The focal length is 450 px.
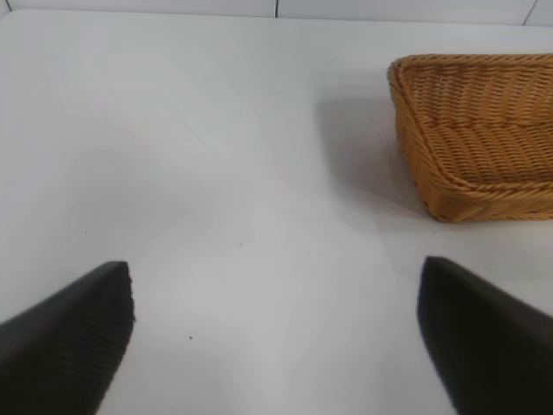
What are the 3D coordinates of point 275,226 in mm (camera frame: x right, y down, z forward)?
(-1, 18, 424)

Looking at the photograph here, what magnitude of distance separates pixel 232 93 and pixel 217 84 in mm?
27

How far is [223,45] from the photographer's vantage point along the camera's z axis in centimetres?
60.9

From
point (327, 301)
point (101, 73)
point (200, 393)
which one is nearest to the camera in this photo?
point (200, 393)

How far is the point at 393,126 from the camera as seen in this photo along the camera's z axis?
0.52 m

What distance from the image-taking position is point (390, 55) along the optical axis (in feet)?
2.02

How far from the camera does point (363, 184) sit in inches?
18.23

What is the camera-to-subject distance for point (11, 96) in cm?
52.0

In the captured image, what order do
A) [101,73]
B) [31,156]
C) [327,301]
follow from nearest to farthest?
[327,301] < [31,156] < [101,73]

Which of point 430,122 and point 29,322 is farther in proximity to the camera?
point 430,122

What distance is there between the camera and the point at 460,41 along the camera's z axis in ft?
2.13

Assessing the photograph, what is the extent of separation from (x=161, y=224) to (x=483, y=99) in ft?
1.25

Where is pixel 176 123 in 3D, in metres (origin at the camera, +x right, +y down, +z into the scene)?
(-0.113, -0.094, 0.506)

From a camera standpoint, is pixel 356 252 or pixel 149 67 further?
pixel 149 67

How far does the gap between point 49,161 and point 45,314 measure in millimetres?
419

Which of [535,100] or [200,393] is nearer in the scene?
[200,393]

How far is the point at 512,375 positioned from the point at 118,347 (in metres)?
0.09

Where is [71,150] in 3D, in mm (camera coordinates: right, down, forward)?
(-213, -59, 472)

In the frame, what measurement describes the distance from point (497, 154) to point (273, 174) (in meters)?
0.25

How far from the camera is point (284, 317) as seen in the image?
36.9 centimetres

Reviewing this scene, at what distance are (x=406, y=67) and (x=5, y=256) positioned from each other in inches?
16.47

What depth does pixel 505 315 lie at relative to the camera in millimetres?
87

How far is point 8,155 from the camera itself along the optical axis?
0.46 metres
